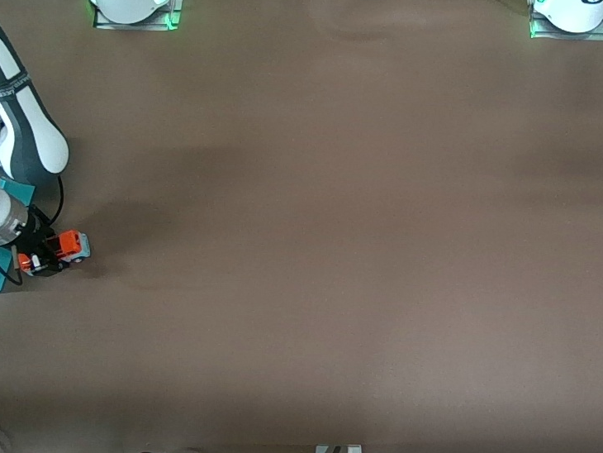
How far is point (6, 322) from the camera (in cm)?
103.8
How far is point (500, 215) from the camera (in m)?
1.105
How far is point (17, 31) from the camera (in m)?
1.250
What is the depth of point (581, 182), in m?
1.128
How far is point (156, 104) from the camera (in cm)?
118.8
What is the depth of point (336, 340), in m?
1.026
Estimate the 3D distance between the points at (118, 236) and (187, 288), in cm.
18.6
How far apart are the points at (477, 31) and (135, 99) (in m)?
0.790
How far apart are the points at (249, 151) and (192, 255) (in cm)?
24.9
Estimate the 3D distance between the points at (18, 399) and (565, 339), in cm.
102.6
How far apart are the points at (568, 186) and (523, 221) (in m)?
0.128
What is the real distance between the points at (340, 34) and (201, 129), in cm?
38.3
